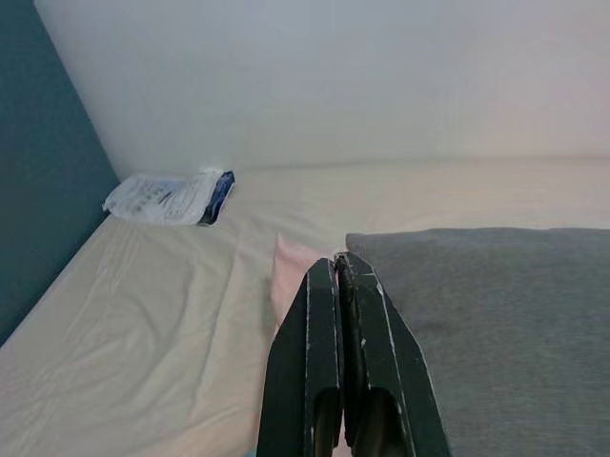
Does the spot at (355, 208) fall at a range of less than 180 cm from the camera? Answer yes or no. yes
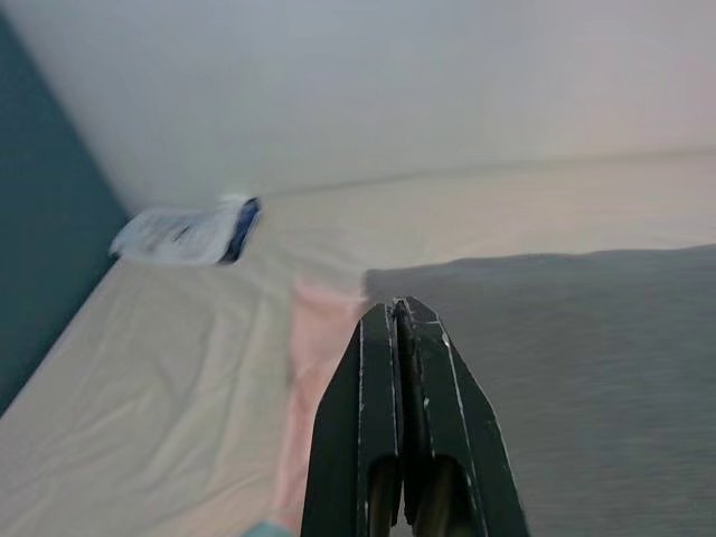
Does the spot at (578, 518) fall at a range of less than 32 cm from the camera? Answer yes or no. yes
